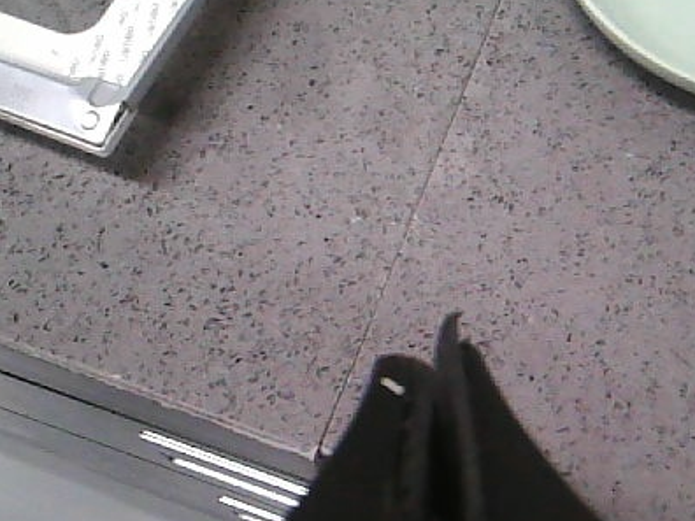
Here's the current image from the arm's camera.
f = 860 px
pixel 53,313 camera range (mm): 323
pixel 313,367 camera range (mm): 308
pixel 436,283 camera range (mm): 318
